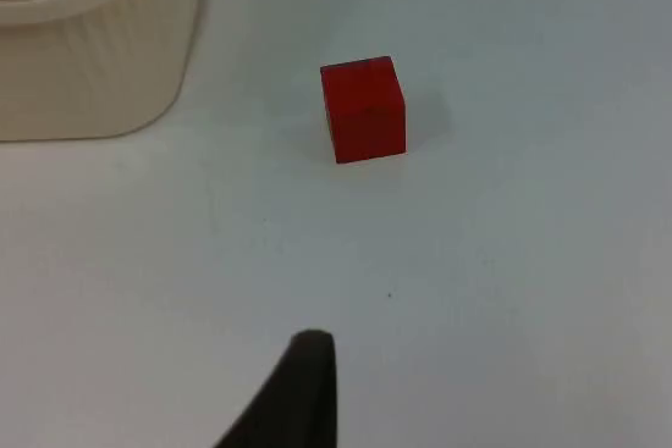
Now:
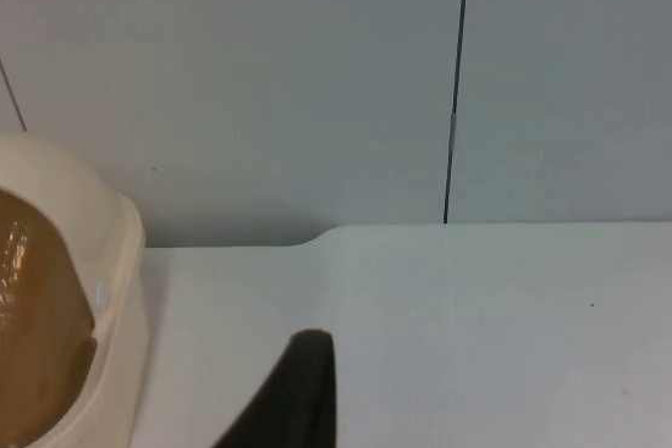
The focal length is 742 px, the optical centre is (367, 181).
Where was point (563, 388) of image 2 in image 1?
[633, 26]
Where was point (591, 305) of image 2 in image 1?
out of view
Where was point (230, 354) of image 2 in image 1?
[283, 2]
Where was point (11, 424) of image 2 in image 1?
out of view
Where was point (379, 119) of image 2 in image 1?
out of view
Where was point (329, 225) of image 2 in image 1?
out of view
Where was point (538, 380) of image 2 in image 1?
[606, 20]
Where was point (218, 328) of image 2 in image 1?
out of view
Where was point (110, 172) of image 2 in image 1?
out of view
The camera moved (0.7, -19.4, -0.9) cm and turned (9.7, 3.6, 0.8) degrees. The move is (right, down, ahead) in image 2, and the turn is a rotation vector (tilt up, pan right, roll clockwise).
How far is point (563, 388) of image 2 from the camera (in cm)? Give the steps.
Match in image 1: (633, 26)
Lens distortion: small
With the camera's turn undone = (633, 26) rotated by (-9.7, -3.6, -0.8) degrees = (575, 152)
Disparity in y = 152 - 388 = -236 px
Pixels from centre = 152 - 181 = -29 px
Depth = (focal length · move down - pixels from centre · move ahead) / disparity = (742 · (-19.4) - (-29) · (-0.9)) / (-236) = (-14394.8 - 26.1) / (-236) = -14420.9 / (-236) = 61.1 cm
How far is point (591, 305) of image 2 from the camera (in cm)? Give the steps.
Match in image 1: out of view, so can't triangulate
Depth ≈ 68.9 cm
